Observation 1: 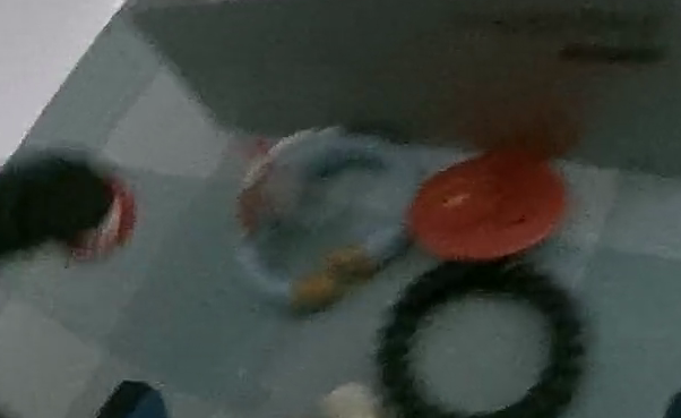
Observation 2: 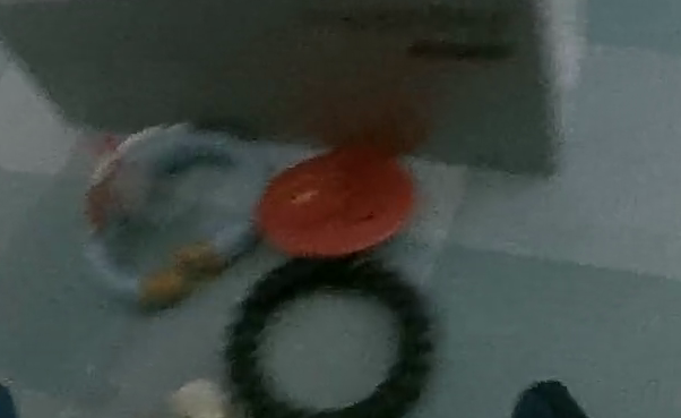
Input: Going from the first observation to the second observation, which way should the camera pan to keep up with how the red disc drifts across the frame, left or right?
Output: left
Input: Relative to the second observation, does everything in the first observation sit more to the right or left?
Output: right
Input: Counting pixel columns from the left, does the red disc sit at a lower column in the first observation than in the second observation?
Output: no
